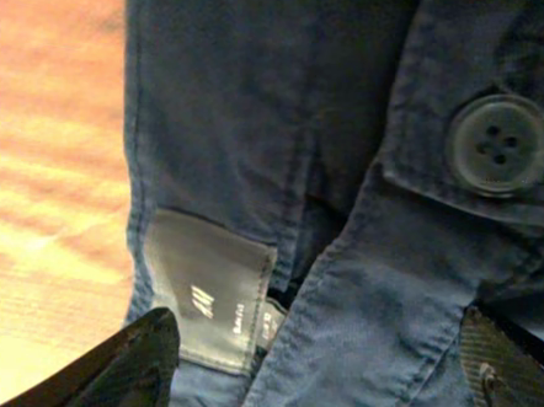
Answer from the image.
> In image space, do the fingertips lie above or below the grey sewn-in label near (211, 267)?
Below
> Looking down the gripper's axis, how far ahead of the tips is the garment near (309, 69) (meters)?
About 0.01 meters
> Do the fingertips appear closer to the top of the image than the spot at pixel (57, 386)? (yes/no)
Yes
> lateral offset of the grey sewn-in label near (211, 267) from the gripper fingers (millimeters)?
25 millimeters to the left
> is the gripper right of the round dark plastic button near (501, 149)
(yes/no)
No
